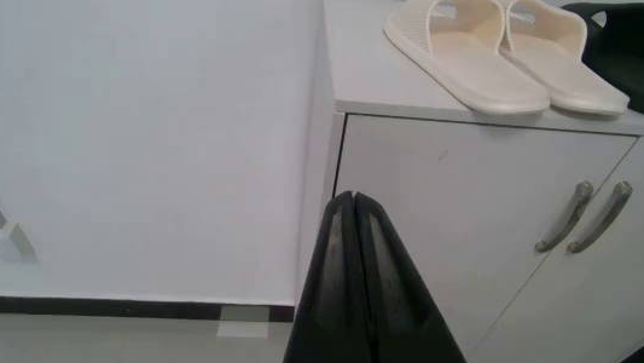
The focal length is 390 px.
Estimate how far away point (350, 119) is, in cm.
30.6
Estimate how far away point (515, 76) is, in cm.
32.5
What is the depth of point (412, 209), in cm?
37.9
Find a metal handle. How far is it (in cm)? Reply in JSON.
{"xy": [621, 191], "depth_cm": 36.9}
